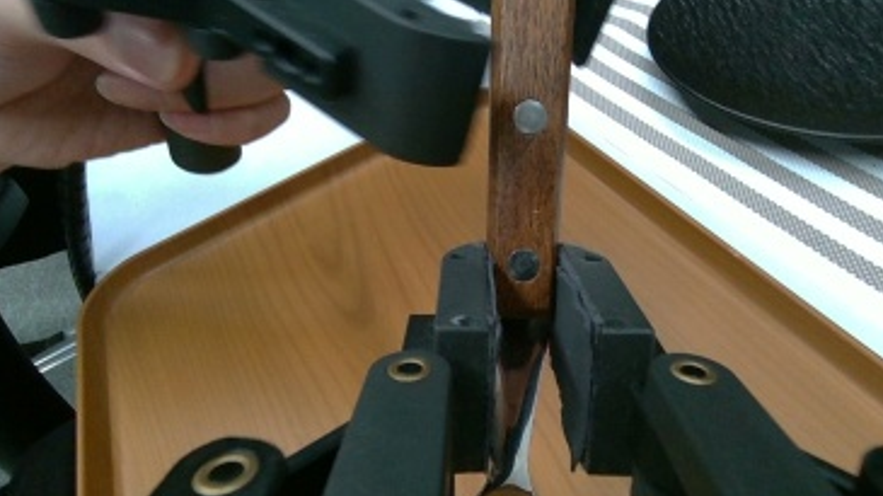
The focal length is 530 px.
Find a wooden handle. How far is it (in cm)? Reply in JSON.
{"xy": [521, 146], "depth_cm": 8.5}
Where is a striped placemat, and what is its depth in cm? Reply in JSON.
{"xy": [852, 216], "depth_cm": 23.2}
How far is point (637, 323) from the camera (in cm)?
7.2
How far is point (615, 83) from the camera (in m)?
0.326
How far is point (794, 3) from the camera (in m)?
0.332
